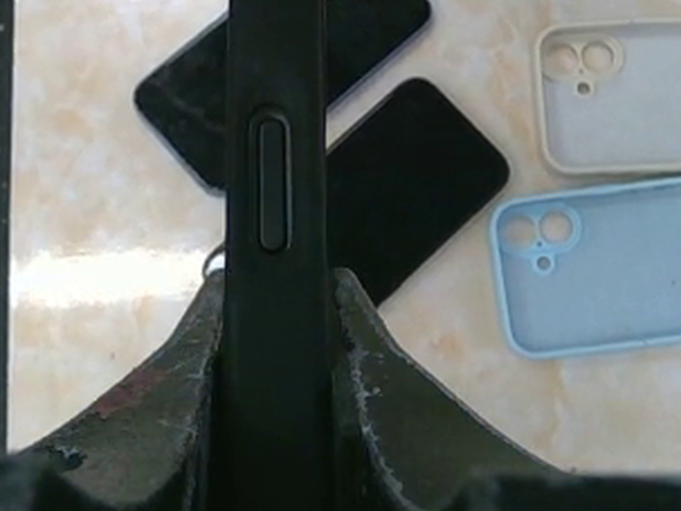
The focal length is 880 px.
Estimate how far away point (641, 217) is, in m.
0.422
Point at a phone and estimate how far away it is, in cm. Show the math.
Position in the image: (414, 167)
Edge pixels: (346, 134), (446, 241)
Size in pixels = √((446 - 346)² + (241 - 134)²) = 146 px
Actual size ≈ 7.0 cm
Distance from the camera = focal length · actual size / size in pixels = 880 · 7.0 / 146 = 42.2 cm
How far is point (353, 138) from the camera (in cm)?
42.8
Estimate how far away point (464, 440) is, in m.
0.081
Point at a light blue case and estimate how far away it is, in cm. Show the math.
Position in the image: (679, 257)
Edge pixels: (646, 183), (666, 344)
Size in pixels = √((666 - 646)² + (344 - 183)²) = 162 px
Actual size ≈ 7.6 cm
Distance from the camera = focal length · actual size / size in pixels = 880 · 7.6 / 162 = 41.3 cm
